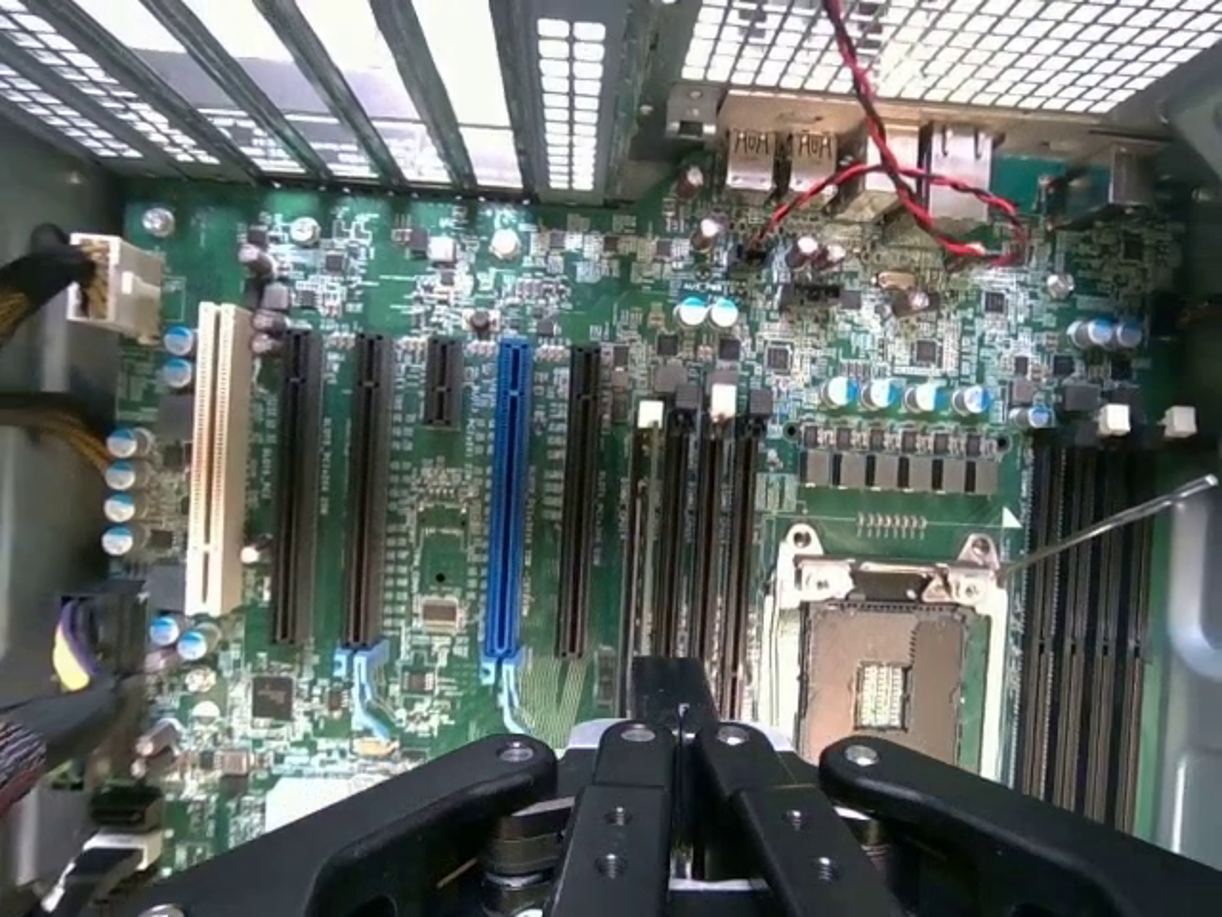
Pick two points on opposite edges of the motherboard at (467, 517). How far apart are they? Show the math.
Physical size ≈ 27.0 cm
Endpoints: (113, 528), (1031, 502)
Apparent size = √((1031 − 113)² + (528 − 502)²) = 918 px
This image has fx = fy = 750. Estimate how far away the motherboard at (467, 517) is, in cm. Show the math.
Depth = focal length × physical size ÷ apparent size = 750 × 27.0 ÷ 918 = 22.1 cm
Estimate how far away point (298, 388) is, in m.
0.211
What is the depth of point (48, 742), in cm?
15.1
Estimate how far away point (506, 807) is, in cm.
9.8
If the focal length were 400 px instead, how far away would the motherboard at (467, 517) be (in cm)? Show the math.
Depth = focal length × physical size ÷ apparent size = 400 × 27.0 ÷ 918 = 11.8 cm
